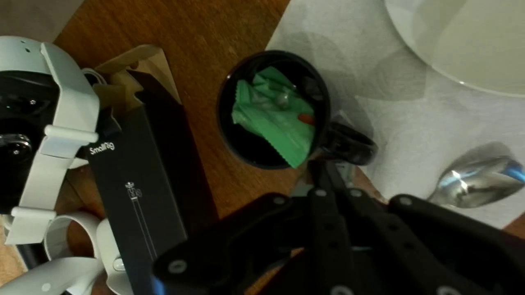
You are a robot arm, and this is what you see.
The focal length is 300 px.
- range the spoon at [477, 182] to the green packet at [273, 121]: 170 mm
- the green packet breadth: 72 mm
